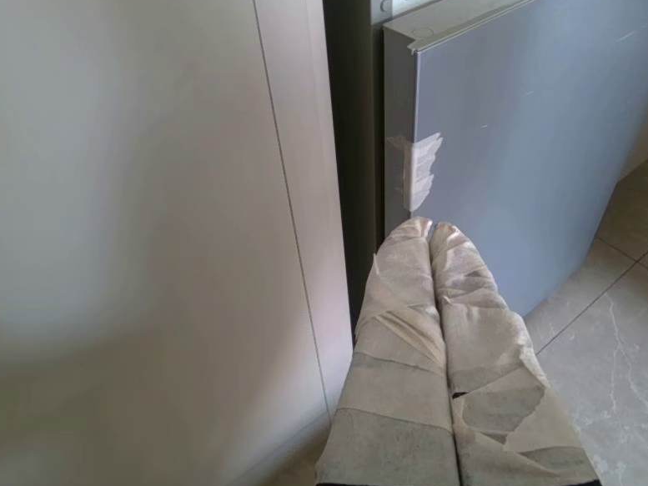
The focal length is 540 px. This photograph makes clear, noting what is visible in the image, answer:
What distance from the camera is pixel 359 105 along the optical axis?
57.9 centimetres

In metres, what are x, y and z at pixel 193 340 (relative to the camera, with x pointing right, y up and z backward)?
(-0.151, -0.112, -0.648)

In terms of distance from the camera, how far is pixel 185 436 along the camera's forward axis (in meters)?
0.760

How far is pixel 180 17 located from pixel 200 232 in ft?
0.678

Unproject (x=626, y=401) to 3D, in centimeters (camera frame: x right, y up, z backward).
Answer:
(60.4, -31.7, -104.4)

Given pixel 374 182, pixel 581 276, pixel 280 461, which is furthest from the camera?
pixel 581 276

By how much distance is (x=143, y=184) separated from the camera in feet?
1.598

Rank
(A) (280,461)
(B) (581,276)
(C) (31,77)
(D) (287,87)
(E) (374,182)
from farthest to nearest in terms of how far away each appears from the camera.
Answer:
1. (B) (581,276)
2. (A) (280,461)
3. (E) (374,182)
4. (D) (287,87)
5. (C) (31,77)

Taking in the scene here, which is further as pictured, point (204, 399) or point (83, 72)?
point (204, 399)

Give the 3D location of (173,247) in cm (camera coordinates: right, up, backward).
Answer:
(-14.6, -0.4, -54.8)

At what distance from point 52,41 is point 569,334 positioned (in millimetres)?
1099

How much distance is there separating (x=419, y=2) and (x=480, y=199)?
27.3 cm

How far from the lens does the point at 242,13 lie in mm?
450

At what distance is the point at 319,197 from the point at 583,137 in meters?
0.446

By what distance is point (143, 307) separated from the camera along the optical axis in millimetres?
570

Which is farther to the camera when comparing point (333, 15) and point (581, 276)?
point (581, 276)

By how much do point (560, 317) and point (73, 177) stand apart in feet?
3.455

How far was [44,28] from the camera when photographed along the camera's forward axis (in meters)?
0.373

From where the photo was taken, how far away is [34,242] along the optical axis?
45.6 cm

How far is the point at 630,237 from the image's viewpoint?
4.342 feet

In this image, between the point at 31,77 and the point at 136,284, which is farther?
the point at 136,284

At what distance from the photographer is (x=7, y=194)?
42.0cm

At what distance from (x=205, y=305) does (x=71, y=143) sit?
251 mm
